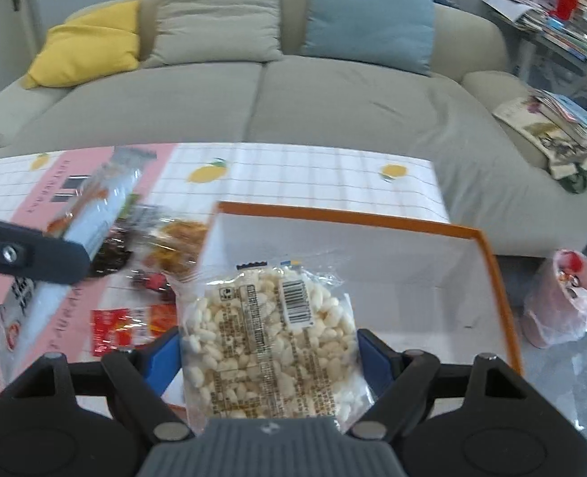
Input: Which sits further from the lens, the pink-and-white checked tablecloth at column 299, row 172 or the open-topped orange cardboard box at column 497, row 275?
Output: the pink-and-white checked tablecloth
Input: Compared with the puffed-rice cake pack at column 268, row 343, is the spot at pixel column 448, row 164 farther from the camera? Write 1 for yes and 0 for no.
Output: 1
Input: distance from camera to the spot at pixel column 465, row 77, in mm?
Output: 1084 mm
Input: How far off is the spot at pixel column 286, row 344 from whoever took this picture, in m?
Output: 0.126 m
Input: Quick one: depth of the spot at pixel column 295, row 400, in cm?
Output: 11.6 cm
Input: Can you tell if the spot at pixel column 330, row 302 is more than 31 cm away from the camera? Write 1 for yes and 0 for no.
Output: 0
